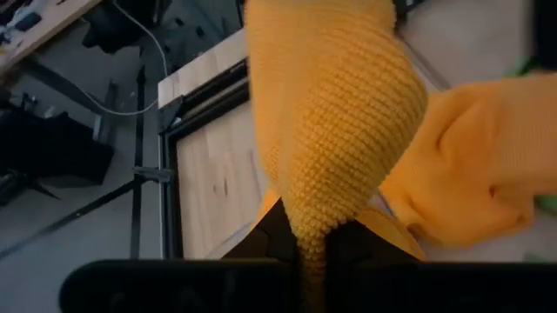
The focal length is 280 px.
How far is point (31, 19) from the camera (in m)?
1.413
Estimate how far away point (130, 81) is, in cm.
224.8
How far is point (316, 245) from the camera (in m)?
0.072
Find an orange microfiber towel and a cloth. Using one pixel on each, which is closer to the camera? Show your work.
Orange microfiber towel: pixel (476, 165), depth: about 24.4 cm
Cloth: pixel (339, 98), depth: about 6.7 cm
Comparison: 6.7 < 24.4
Answer: cloth
